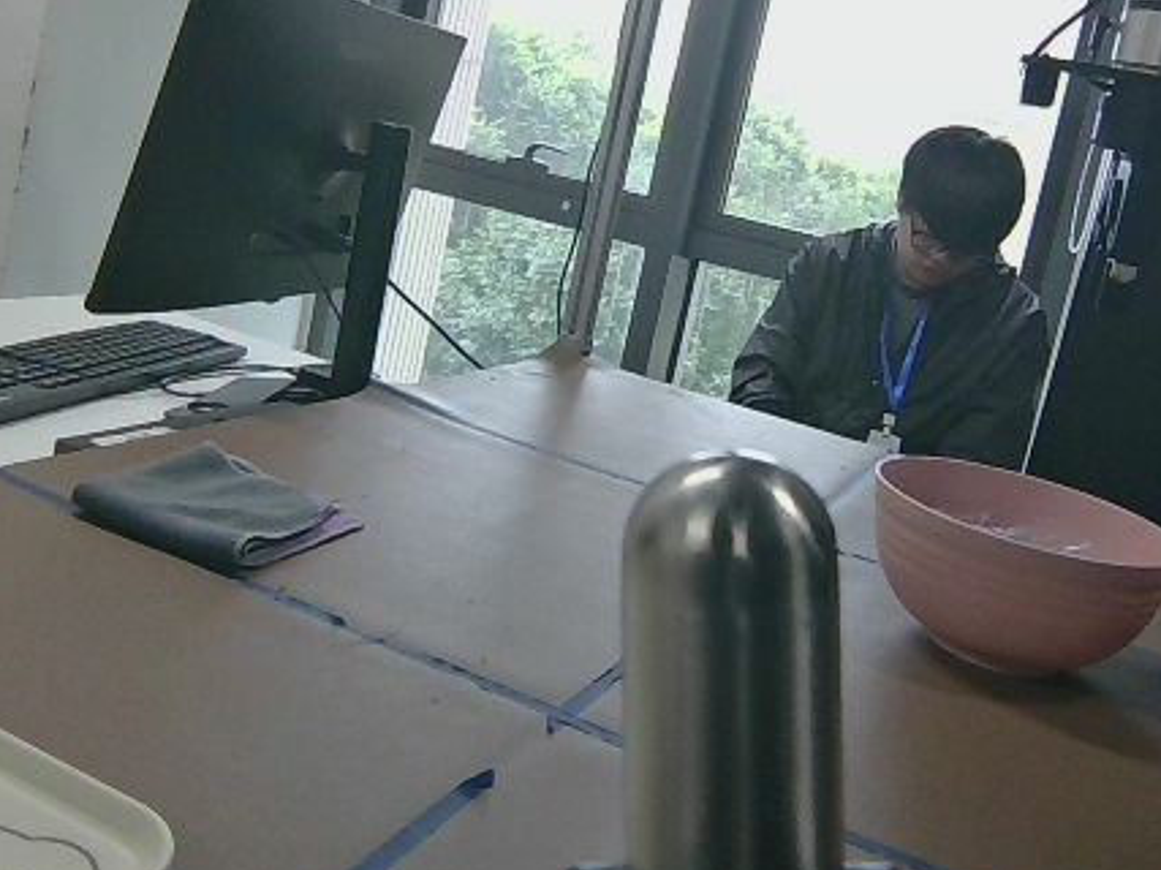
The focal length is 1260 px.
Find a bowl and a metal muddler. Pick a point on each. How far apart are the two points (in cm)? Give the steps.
Bowl: pixel (1029, 575), depth ≈ 72.8 cm
Metal muddler: pixel (732, 547), depth ≈ 13.9 cm
Offset in the image plane ≈ 25.8 cm
Depth offset = 72.8 − 13.9 = 58.9 cm
Total distance = √(offset in the image plane² + depth offset²) = √(25.8² + 58.9²) = 64.3 cm
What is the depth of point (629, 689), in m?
0.144
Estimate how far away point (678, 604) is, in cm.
13.9
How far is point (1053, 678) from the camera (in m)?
0.798
